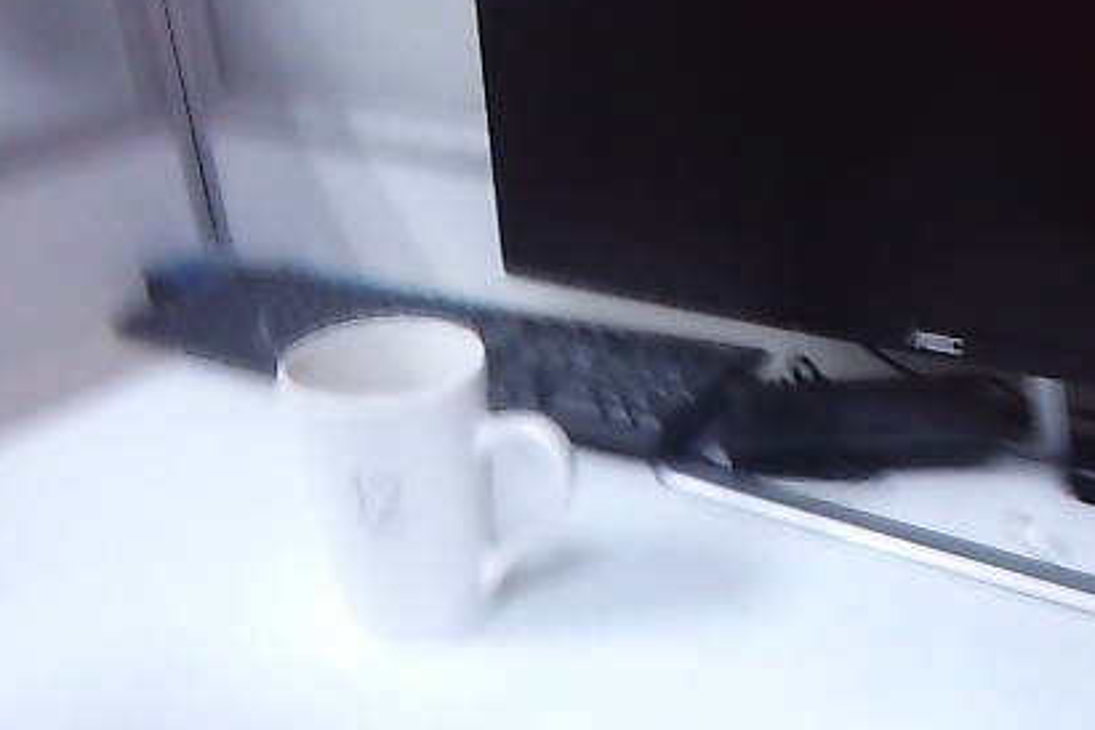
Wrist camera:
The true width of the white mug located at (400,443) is 10.2 cm.
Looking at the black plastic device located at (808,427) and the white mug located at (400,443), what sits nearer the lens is the white mug.
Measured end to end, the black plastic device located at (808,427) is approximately 16.9 cm.
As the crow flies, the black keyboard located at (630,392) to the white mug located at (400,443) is 24.7 cm.
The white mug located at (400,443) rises 12.4 cm from the table.
